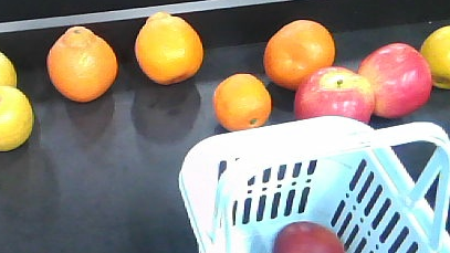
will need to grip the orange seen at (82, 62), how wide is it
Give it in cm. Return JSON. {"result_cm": 9.0}
